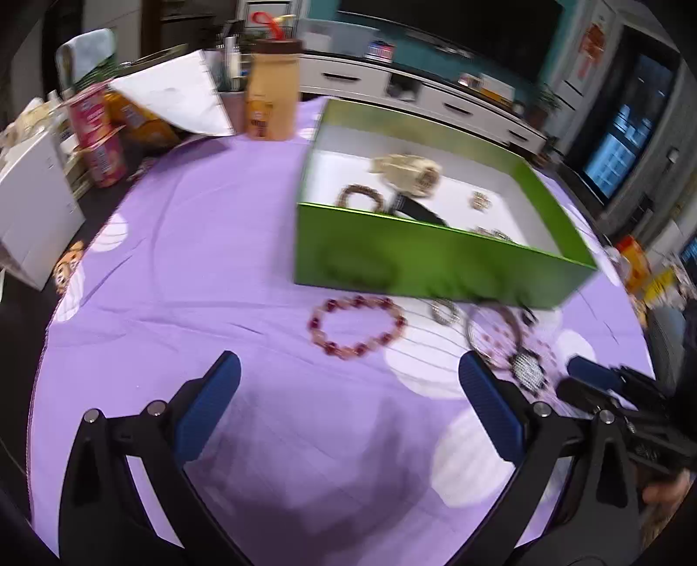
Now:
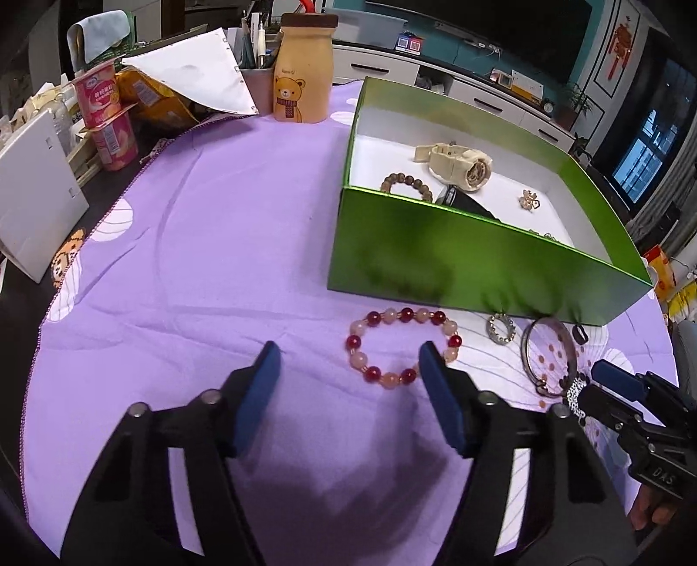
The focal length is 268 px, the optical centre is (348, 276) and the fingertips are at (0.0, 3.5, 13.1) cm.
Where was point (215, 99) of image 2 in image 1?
[195, 122]
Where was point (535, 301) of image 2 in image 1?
[479, 288]
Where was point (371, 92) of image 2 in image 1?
[332, 112]
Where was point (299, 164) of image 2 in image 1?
[270, 180]
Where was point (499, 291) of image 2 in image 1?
[443, 281]
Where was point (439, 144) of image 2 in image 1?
[394, 155]
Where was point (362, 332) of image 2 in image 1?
[322, 316]
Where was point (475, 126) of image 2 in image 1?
[430, 138]
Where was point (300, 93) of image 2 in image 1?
[270, 114]
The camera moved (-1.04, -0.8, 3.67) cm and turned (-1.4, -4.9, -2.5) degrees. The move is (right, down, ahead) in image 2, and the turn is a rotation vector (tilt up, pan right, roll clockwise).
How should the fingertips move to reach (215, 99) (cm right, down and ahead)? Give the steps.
Match in image 1: (195, 122)
Lens distortion: too large to triangulate
Depth by eye ≈ 20.7 cm
Right of the camera ≈ -13.7 cm
Down from the camera ≈ -18.2 cm
Offset = (right, down, depth) - fingertips = (-13.7, -18.2, 20.7) - (0.0, 3.5, 13.1) = (-13.7, -21.7, 7.6) cm
Is that point where the fingertips would close? no
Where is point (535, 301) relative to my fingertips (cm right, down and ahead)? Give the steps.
Match in image 1: (479, 288)
Lens distortion: too large to triangulate
Depth by eye ≈ 14.4 cm
Right of the camera ≈ 12.2 cm
Down from the camera ≈ 1.6 cm
Offset = (right, down, depth) - fingertips = (12.2, 1.6, 14.4) - (0.0, 3.5, 13.1) = (12.2, -1.9, 1.3) cm
Is that point where the fingertips would close? no
